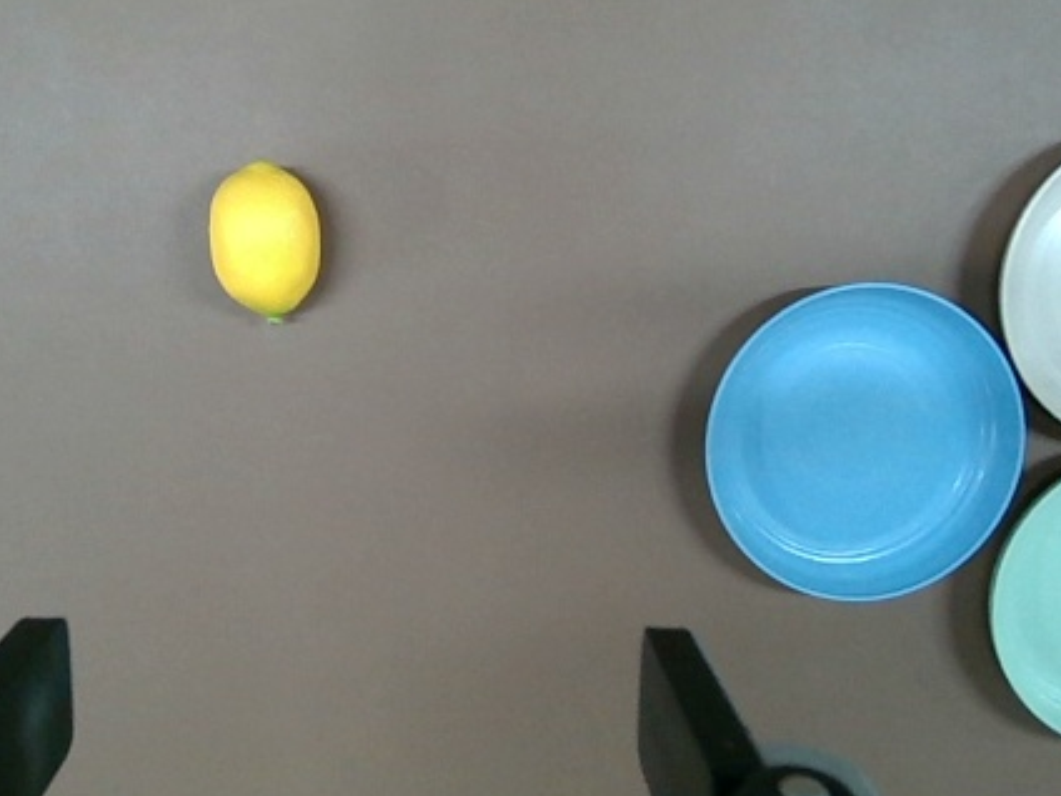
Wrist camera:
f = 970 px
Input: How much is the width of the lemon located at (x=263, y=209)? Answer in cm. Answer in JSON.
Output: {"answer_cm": 6.0}
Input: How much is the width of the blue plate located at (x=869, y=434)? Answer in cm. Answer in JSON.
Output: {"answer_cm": 19.2}
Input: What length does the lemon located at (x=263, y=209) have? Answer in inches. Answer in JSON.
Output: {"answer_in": 3.4}
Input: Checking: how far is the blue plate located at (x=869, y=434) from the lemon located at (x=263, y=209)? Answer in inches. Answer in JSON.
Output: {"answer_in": 15.4}
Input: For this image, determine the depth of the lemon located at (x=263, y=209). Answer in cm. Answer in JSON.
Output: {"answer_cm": 53.6}
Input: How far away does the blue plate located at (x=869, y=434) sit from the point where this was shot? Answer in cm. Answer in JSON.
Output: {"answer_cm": 59.6}
